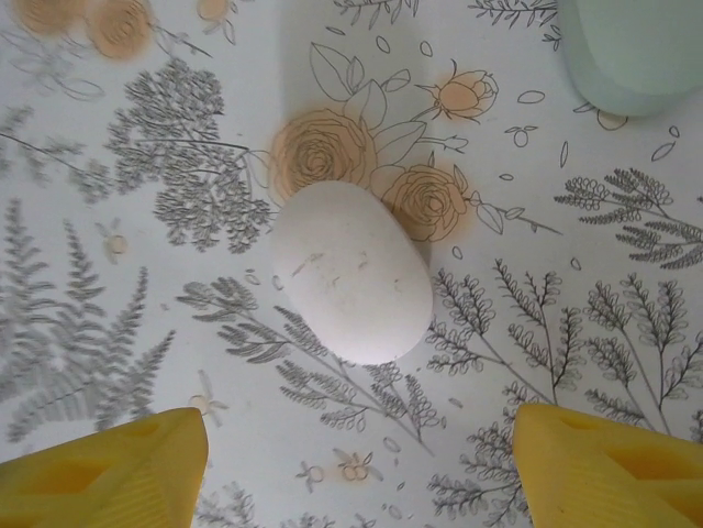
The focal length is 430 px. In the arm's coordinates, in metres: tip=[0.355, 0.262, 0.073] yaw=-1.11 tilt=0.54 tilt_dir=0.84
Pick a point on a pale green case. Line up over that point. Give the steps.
Pale green case: at (633, 50)
Spot straight below the gripper: (393, 374)
Gap right in the picture ≈ 0.070 m
Gap up in the picture ≈ 0.092 m
Picture right, in the arm's axes = (cos(yaw), sin(yaw)) = (cos(-1.11), sin(-1.11)) = (0.445, -0.896)
Picture up, in the arm's axes = (-sin(yaw), cos(yaw)) = (0.896, 0.445)
Move = gap right × picture right + gap up × picture up = 0.070 × (0.445, -0.896) + 0.092 × (0.896, 0.445) = (0.114, -0.022) m
Goal = tip + move = (0.355, 0.262) + (0.114, -0.022) = (0.469, 0.240) m
Length of the move = √(0.114² + (-0.022)²) = 0.116 m
Lined up before moving (within 0.02 m)? 0.116 ≥ 0.02, so no
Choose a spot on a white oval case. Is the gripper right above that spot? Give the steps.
White oval case: at (352, 289)
Spot straight below the gripper: (393, 374)
Gap right in the picture ≈ -0.008 m
Gap up in the picture ≈ 0.029 m
Picture right, in the arm's axes = (cos(yaw), sin(yaw)) = (cos(-1.11), sin(-1.11)) = (0.445, -0.896)
Picture up, in the arm's axes = (-sin(yaw), cos(yaw)) = (0.896, 0.445)
Move = gap right × picture right + gap up × picture up = -0.008 × (0.445, -0.896) + 0.029 × (0.896, 0.445) = (0.022, 0.020) m
Goal = tip + move = (0.355, 0.262) + (0.022, 0.020) = (0.377, 0.282) m
Length of the move = √(0.022² + 0.020²) = 0.030 m
Lined up (within 0.02 m)? 0.030 ≥ 0.02, so no
